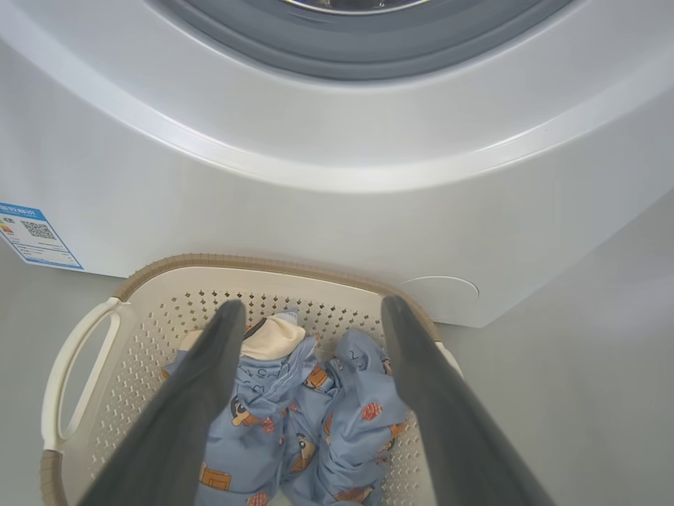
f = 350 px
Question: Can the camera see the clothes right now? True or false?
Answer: True.

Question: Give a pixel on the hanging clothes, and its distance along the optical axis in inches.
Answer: I can't find the hanging clothes in this picture.

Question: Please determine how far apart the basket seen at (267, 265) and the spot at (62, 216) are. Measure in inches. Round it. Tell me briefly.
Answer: Best guess: 7 inches.

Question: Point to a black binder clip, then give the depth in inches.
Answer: There isn't a black binder clip in this view.

